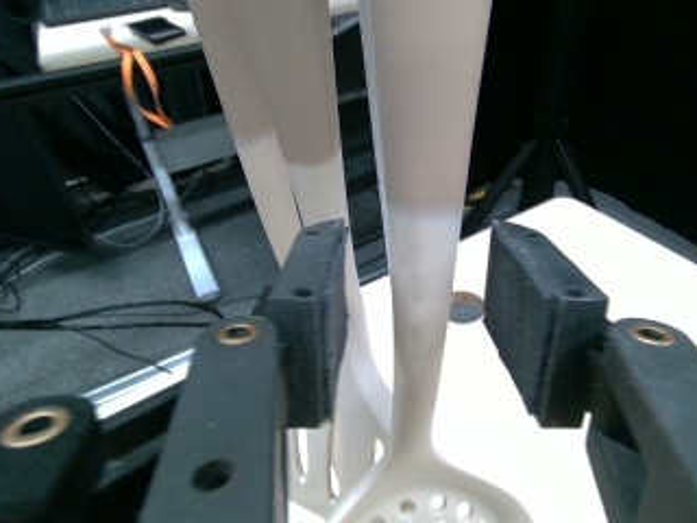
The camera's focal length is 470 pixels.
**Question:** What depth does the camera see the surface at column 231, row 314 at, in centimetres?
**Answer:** 144.3 centimetres

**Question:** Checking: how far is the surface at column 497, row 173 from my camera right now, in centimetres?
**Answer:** 160.5 centimetres

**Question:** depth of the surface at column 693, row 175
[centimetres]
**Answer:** 119.2 centimetres

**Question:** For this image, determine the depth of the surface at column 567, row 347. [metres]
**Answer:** 0.080 metres

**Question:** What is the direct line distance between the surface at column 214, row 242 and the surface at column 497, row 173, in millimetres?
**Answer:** 1030 millimetres

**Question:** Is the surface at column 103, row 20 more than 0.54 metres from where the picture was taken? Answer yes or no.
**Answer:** yes

